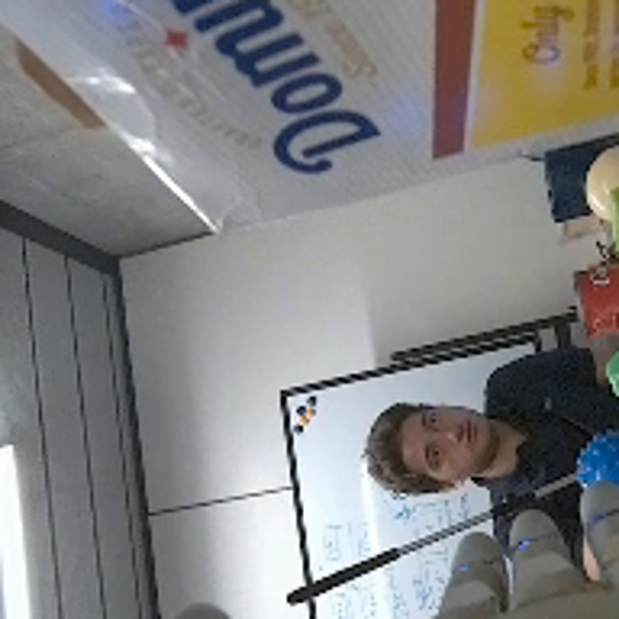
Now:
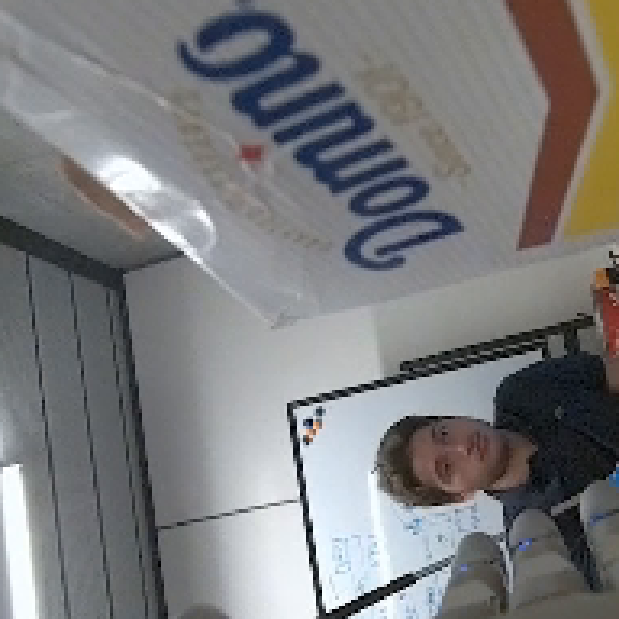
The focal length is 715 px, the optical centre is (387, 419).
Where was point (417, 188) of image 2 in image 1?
[331, 86]
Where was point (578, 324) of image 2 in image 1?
[569, 317]
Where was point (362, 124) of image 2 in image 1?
[273, 15]
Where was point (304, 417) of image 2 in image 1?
[297, 405]
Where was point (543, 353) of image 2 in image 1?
[534, 346]
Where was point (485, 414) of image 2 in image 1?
[475, 404]
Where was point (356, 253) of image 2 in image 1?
[284, 152]
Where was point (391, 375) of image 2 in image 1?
[384, 365]
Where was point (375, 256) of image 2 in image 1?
[303, 157]
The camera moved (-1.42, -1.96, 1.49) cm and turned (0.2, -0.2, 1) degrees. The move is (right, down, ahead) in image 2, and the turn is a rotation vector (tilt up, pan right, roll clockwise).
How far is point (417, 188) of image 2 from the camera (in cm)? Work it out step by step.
Match in image 1: (331, 86)
Lens distortion: small, but non-square pixels can throw off triangulation
Estimated depth ≈ 10.5 cm
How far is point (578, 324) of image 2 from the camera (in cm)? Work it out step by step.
Match in image 1: (569, 317)
Lens distortion: small, but non-square pixels can throw off triangulation
Estimated depth ≈ 197.7 cm
